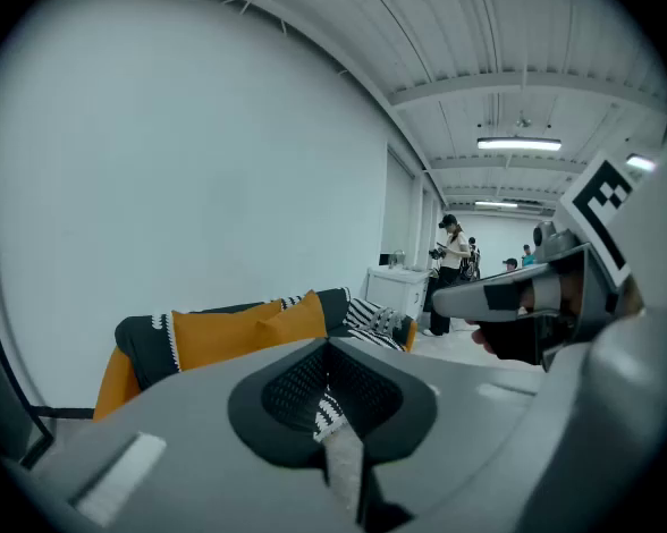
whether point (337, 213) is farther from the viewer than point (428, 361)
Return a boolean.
true
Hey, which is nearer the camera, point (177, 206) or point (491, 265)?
point (177, 206)
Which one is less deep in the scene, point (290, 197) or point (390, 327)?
point (290, 197)
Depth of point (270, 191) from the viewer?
roughly 36.2 inches
